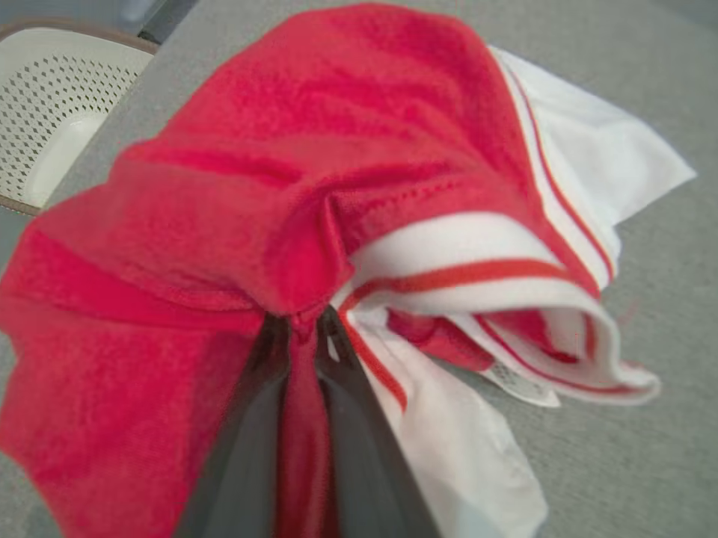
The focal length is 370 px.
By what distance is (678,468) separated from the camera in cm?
12.9

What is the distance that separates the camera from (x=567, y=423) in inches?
5.10

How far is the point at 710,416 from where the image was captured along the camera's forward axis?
0.449 feet

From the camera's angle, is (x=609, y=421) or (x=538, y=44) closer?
(x=609, y=421)

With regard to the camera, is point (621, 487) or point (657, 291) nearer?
point (621, 487)

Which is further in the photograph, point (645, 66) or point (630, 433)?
point (645, 66)

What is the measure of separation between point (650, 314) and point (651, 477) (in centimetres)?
5.6

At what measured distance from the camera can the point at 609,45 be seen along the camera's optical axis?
0.212 meters

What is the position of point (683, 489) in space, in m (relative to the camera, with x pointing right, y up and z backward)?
(0.105, -0.072, -0.127)

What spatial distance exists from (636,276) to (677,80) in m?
0.135

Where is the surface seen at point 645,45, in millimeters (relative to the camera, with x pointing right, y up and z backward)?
(162, 127, -217)

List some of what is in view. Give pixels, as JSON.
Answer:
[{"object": "cream perforated laundry basket", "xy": [36, 105]}]

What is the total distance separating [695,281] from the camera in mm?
156

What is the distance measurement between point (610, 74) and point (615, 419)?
0.564ft

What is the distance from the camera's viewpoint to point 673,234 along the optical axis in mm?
163

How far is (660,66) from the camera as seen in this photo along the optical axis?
21.1 cm

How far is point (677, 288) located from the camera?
0.503ft
